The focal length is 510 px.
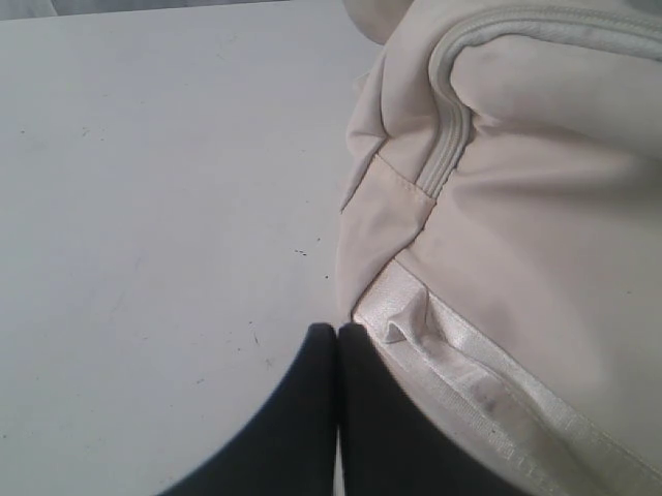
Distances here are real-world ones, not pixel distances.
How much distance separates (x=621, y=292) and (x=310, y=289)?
16.7cm

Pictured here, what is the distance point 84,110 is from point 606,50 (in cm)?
47.6

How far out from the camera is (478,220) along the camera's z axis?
24.7 centimetres

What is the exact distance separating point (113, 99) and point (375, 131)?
0.334 metres

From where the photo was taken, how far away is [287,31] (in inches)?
23.66

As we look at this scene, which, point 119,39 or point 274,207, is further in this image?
point 119,39

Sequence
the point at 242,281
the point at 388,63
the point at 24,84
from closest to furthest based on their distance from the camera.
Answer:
the point at 388,63
the point at 242,281
the point at 24,84

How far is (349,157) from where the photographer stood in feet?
1.349

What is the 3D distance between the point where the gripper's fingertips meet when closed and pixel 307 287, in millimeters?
193

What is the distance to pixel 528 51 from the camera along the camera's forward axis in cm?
16.0

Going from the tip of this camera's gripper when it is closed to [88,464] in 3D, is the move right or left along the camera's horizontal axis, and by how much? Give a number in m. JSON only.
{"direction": "left", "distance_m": 0.115}

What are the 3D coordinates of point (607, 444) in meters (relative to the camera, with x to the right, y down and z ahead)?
(0.105, 0.083, 0.194)

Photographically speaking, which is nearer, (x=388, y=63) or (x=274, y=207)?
(x=388, y=63)

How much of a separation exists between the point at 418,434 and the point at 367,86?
229mm

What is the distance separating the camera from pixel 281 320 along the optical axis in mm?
295

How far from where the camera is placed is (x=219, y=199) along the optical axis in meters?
0.383

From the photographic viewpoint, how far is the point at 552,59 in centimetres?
15.5

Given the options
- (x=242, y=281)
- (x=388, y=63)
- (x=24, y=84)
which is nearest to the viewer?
(x=388, y=63)

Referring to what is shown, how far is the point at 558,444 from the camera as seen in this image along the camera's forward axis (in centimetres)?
20.2

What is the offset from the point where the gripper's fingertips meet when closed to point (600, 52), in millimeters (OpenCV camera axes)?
(75, -81, 25)

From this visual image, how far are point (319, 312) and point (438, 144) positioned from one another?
0.117m

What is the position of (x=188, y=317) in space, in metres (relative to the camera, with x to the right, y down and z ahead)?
(-0.083, 0.055, 0.302)

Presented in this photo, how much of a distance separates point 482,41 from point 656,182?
79 millimetres

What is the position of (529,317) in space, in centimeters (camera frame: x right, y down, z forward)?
(8.6, 4.0, 22.2)

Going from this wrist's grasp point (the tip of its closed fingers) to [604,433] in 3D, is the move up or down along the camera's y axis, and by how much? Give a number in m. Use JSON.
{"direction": "down", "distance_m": 0.047}

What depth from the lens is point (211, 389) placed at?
26.7 cm

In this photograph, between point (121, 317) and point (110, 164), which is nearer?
point (121, 317)
